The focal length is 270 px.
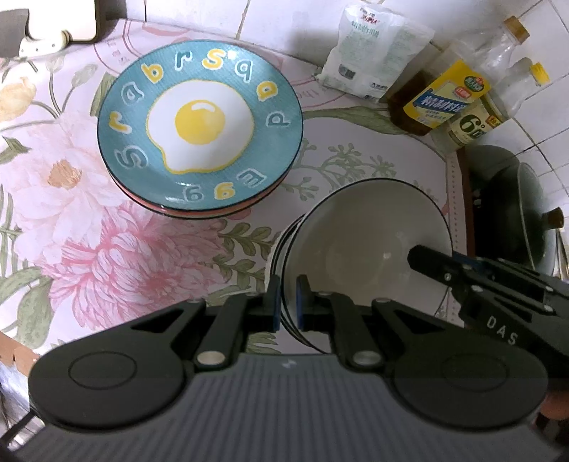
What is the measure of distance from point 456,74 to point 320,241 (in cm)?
27.8

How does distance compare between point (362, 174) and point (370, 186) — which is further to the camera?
point (362, 174)

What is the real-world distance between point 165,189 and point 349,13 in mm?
268

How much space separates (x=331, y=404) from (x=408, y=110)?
14.95 inches

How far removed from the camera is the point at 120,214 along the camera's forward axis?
215mm

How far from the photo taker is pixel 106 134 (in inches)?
7.24

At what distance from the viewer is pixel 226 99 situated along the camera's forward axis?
25.0 centimetres

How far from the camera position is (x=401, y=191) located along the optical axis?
0.500 feet

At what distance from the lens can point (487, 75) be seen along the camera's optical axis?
222 millimetres

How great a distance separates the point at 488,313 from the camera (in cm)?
9.6

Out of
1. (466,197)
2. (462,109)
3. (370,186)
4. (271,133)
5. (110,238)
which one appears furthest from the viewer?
(466,197)

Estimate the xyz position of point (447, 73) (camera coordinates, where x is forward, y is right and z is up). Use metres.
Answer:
(0.247, 0.199, 0.181)

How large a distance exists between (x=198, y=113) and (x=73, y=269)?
19.7 centimetres

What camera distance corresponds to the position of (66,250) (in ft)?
0.622

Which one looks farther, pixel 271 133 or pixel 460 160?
pixel 460 160

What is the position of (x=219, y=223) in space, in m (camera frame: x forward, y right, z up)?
(0.247, -0.064, -0.003)

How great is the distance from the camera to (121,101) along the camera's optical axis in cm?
20.0

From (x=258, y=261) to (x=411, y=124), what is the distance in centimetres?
29.7

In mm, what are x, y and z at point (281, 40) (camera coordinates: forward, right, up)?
(309, -8, 249)

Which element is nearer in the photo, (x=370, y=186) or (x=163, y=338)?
(x=163, y=338)

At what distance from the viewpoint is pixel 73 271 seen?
0.188 meters

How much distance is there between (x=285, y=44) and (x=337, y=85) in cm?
9.7

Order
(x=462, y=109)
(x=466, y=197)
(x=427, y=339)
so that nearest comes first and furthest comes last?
(x=427, y=339) → (x=462, y=109) → (x=466, y=197)
